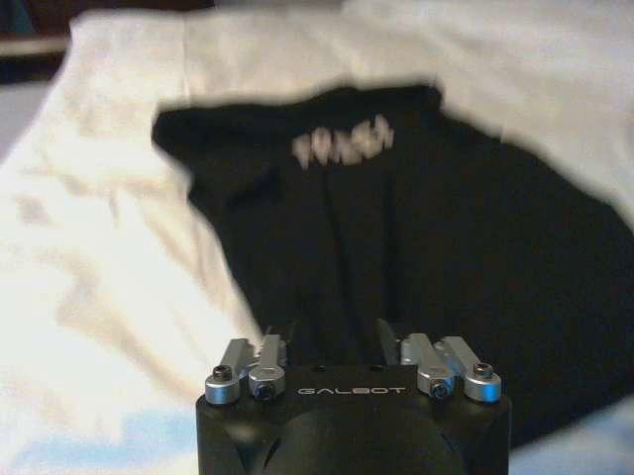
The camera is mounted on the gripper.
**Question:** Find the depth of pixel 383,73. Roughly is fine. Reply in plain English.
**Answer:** About 715mm from the camera.

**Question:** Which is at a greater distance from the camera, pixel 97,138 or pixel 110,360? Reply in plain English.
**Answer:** It would be pixel 97,138.

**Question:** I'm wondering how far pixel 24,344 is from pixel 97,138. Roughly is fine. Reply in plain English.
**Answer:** My estimate is 318mm.

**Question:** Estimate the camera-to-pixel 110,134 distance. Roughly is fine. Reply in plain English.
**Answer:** 508mm.

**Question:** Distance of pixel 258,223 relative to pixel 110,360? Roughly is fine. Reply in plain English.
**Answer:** Estimated: 186mm.

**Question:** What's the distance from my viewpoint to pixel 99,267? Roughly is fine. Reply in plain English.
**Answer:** That's 325mm.

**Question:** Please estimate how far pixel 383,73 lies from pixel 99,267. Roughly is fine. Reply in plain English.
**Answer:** They're about 596mm apart.

